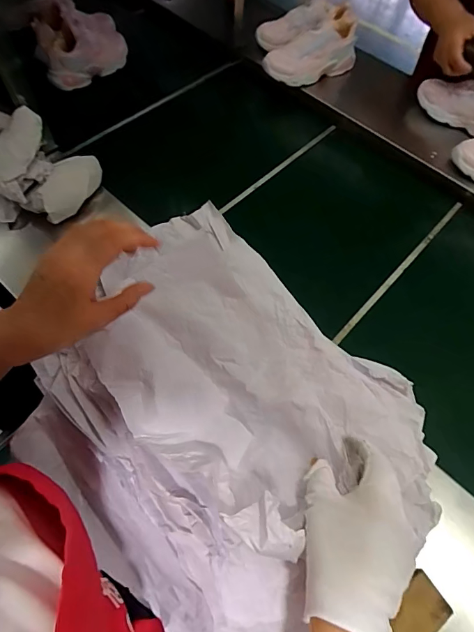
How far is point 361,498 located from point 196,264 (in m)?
0.275

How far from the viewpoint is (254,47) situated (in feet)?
3.317

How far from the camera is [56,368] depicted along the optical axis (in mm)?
441

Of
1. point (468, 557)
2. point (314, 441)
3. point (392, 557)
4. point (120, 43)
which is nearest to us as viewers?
point (392, 557)

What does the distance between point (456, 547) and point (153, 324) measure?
0.451 metres

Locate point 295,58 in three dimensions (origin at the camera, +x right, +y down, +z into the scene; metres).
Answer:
(0.130, -0.569, 0.866)

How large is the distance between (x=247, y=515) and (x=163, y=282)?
0.807 ft

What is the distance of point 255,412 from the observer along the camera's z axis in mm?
385

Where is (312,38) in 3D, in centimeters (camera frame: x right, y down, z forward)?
(16.5, -60.3, 85.1)

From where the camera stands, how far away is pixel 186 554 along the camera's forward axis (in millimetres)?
364

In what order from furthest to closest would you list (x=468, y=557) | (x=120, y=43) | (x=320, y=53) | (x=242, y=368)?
(x=120, y=43)
(x=320, y=53)
(x=468, y=557)
(x=242, y=368)

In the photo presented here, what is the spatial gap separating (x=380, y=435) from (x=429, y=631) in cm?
25.0

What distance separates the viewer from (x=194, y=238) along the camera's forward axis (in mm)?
442

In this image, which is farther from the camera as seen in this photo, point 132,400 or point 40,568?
point 132,400

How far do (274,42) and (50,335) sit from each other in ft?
3.020

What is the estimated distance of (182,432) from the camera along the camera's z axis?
390mm

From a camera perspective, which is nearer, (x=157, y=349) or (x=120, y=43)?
(x=157, y=349)

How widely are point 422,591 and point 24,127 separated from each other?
0.818 meters

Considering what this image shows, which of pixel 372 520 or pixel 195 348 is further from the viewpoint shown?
pixel 195 348

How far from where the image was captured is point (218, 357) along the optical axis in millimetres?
411

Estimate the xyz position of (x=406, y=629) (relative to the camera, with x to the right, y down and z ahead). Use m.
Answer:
(0.183, 0.339, 0.423)

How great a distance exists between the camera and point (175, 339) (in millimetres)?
416

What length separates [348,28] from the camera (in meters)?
0.852
